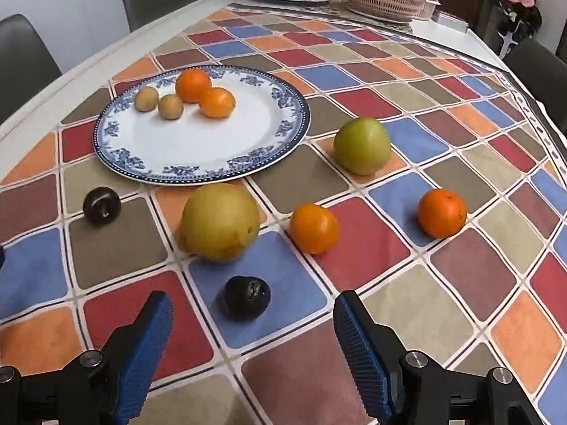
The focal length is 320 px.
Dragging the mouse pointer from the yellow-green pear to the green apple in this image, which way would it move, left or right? right
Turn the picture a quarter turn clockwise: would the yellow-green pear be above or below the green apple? above
